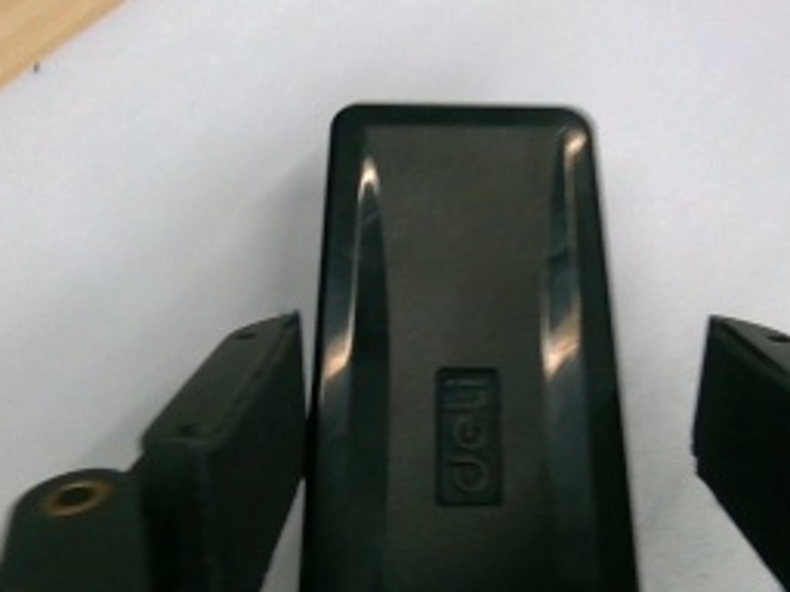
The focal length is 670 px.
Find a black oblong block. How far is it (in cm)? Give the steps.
Pixel: (470, 414)
Edge pixels: (316, 397), (615, 397)
Size in pixels = 615 - 316 = 299 px
True size ≈ 4.7 cm
Depth = focal length × true size / size in pixels = 670 × 4.7 / 299 = 10.5 cm
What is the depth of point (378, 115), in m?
0.124
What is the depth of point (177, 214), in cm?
15.1
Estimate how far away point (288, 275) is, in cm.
14.6
